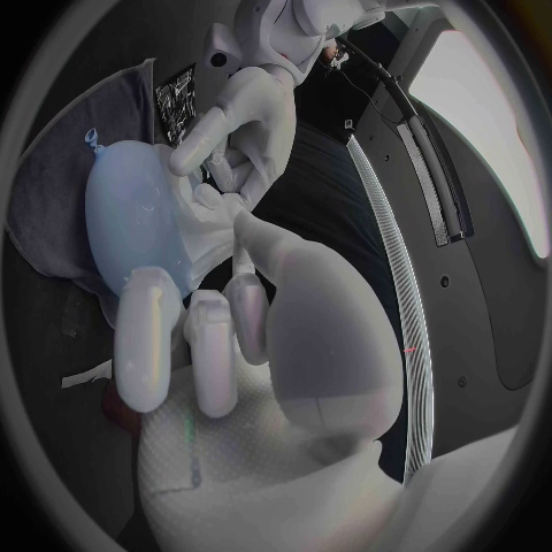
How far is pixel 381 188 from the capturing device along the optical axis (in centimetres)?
144.6

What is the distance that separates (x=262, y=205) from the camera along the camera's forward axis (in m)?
1.005

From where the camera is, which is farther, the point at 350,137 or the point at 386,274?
the point at 350,137

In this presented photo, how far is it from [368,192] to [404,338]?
143.3 centimetres

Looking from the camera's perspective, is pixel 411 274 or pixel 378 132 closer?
pixel 411 274

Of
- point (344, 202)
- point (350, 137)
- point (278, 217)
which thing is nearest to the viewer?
point (278, 217)

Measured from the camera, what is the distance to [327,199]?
128.8 centimetres

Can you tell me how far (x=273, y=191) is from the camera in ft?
3.559

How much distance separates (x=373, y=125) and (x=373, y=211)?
44.12 inches

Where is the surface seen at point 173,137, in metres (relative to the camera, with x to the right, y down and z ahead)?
(-0.218, -0.245, 0.249)

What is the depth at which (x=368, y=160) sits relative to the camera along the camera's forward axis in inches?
65.17

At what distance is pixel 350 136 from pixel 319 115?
0.630 m

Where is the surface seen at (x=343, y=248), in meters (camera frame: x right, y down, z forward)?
(0.561, -0.170, 1.135)

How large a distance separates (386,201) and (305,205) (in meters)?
1.059

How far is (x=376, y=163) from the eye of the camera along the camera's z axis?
4.989ft

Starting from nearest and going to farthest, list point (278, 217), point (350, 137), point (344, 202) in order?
point (278, 217), point (344, 202), point (350, 137)

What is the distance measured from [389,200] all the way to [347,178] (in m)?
0.535

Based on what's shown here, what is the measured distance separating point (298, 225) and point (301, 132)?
1367 mm

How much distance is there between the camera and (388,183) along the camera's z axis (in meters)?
1.352

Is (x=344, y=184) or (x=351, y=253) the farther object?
(x=344, y=184)

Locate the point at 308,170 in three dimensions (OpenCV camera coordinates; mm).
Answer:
(361, -822, 1358)

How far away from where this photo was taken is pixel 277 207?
1048 mm

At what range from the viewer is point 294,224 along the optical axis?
1.044 m
